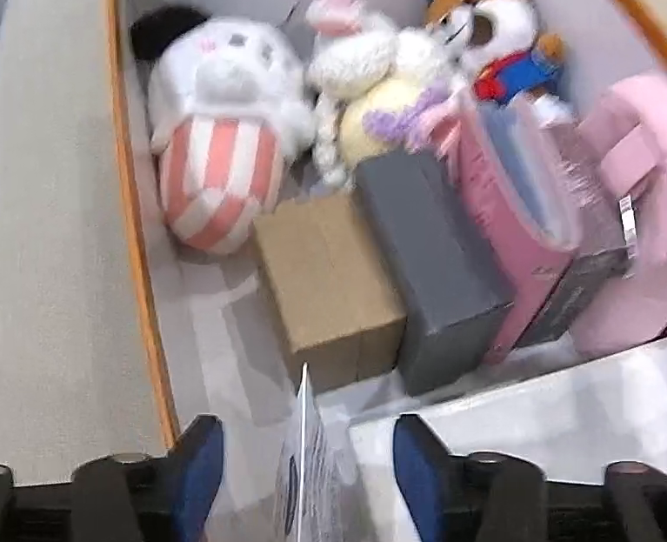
1. Tell me the distance from the viewpoint to the point at (x=88, y=16).
a. 23.0 cm
b. 40.2 cm
b.
2. Tell me the distance from the viewpoint to the point at (x=220, y=205).
a. 25.2 cm
b. 12.0 cm
c. 5.7 cm
a.
3. Tell me the distance from the viewpoint to the point at (x=615, y=170).
a. 33.1 cm
b. 21.6 cm
b.
4. Tell me the distance from the viewpoint to the point at (x=322, y=378).
a. 9.0 cm
b. 24.7 cm
c. 14.9 cm
b.
5. Tell me the distance from the viewpoint to the point at (x=326, y=22).
a. 29.0 cm
b. 19.8 cm
a.
